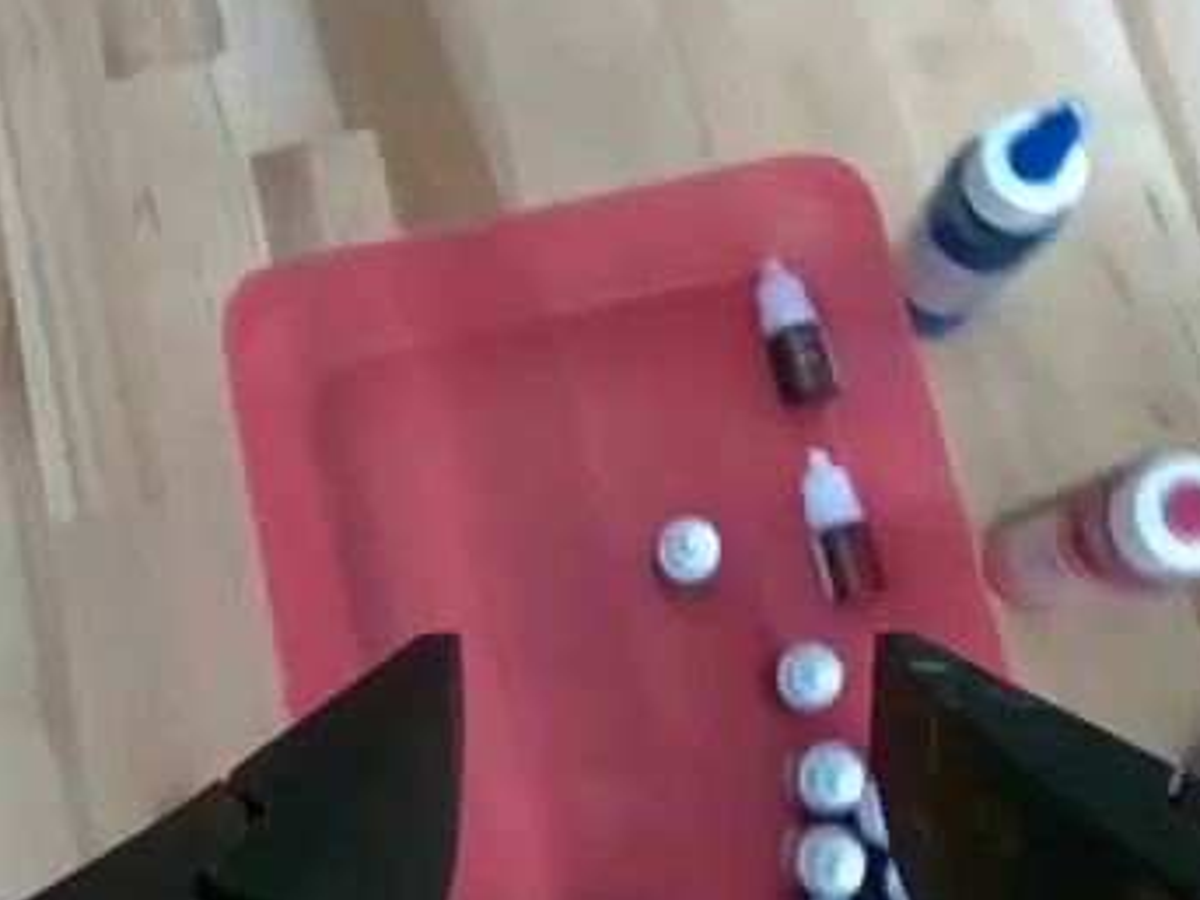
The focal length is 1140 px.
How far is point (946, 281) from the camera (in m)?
0.33
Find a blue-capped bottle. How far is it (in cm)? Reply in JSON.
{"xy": [1016, 180], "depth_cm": 28.9}
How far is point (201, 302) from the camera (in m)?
0.38
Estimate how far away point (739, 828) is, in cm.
35.3
